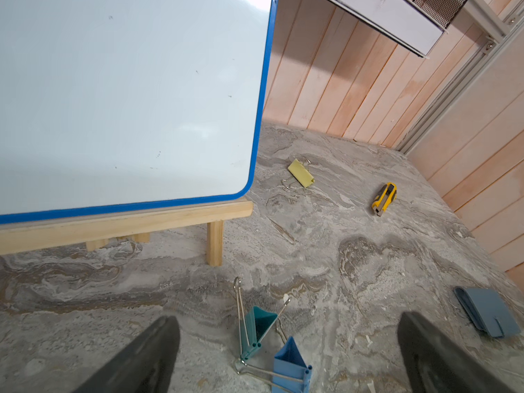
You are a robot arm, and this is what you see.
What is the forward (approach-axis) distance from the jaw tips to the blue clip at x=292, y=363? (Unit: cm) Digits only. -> 5.7
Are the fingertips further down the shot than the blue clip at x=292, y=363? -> no
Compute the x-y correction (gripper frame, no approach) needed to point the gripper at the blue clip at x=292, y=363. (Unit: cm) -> 0.3 right; 13.5 down
